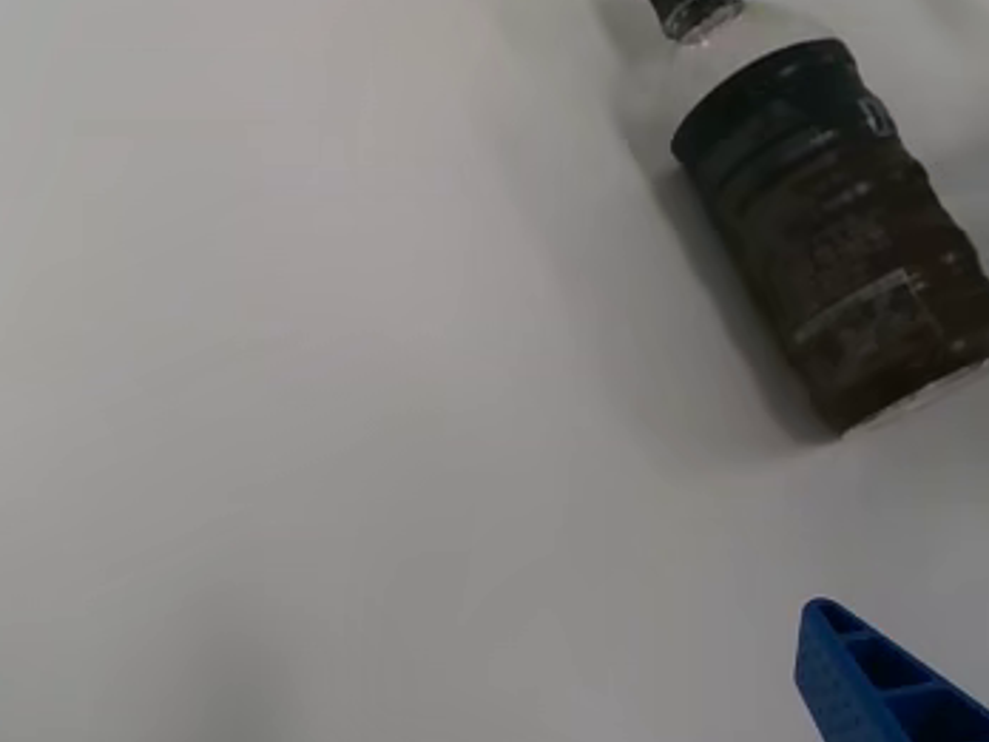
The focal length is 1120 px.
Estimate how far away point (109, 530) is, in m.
0.291
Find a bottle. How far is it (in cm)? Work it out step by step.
Position in the image: (854, 260)
Opposite edges: (714, 225), (893, 125)
Size in pixels = sqrt((893 - 714)^2 + (225 - 125)^2) = 205 px
Real size: about 6.6 cm
Depth = focal length * real size / size in pixels = 1120 * 6.6 / 205 = 36.1 cm
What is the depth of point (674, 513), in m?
0.354
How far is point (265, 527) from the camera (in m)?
0.307
